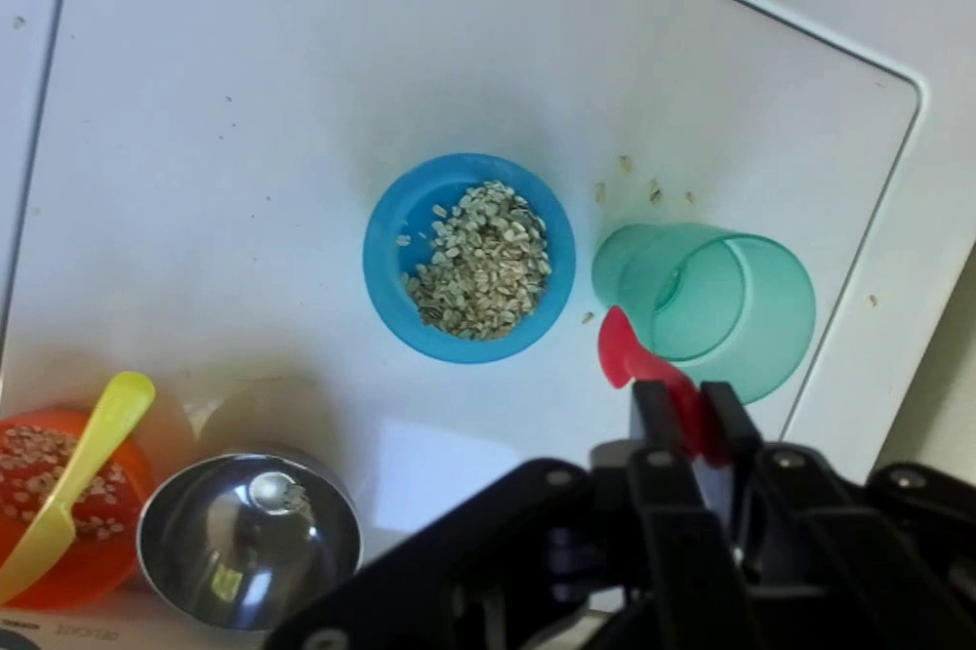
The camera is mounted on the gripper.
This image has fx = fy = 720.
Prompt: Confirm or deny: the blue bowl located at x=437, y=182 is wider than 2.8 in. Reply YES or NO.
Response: YES

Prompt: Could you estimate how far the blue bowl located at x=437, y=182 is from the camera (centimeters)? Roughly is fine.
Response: 43 cm

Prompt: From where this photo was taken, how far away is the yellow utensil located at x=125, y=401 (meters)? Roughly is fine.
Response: 0.37 m

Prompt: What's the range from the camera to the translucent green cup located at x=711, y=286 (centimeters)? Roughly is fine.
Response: 33 cm

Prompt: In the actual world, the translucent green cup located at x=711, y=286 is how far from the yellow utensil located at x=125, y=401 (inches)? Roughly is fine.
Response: 12 in

